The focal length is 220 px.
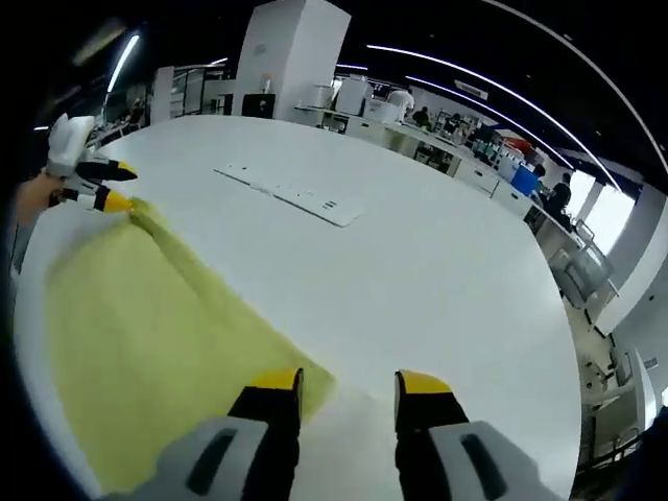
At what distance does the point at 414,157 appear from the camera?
3.946 meters

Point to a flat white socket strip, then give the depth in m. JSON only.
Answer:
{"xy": [292, 193], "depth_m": 0.309}

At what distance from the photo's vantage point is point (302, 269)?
0.679 ft

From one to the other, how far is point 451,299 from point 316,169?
0.338 meters

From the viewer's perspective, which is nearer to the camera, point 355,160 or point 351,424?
point 351,424

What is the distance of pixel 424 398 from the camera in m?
0.076

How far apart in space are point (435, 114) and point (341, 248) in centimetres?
636.6

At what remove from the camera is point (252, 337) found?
0.466 ft

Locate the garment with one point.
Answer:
(158, 344)

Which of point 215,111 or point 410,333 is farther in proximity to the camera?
point 215,111

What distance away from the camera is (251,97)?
1.812 metres

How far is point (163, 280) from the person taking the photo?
0.148 meters

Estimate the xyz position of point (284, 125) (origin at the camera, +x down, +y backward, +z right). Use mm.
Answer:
(-571, -734, -241)

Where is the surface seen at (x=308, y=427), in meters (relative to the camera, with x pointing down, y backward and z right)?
(0.100, -0.111, -0.023)

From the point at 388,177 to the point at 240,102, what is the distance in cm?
289.7

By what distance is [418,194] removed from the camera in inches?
16.69

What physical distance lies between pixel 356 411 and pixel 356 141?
0.796 meters

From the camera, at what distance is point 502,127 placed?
3750 mm

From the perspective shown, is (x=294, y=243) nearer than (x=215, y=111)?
Yes
